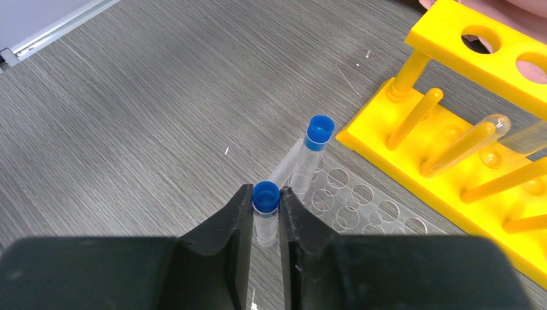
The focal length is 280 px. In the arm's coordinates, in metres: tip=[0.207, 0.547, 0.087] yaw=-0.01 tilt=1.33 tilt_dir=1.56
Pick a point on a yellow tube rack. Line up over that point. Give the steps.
Yellow tube rack: pixel (403, 132)
Spot straight below the gripper: (264, 192)
Offset right in the picture ≈ 0.095 m
Offset up in the picture ≈ 0.052 m
Picture right, in the arm's axes = (cos(yaw), sin(yaw)) = (cos(-0.01), sin(-0.01)) = (1.000, -0.010)
Picture up, in the arm's axes = (-sin(yaw), cos(yaw)) = (0.010, 1.000)
Move = offset right * picture right + offset up * picture up = 0.095 * (1.000, -0.010) + 0.052 * (0.010, 1.000) = (0.096, 0.051) m
Target = tip + move = (0.207, 0.547) + (0.096, 0.051) = (0.303, 0.598) m
Distance to move = sqrt(0.096^2 + 0.051^2) = 0.109 m
Lined up to begin with (within 0.02 m)? 0.109 >= 0.02, so no
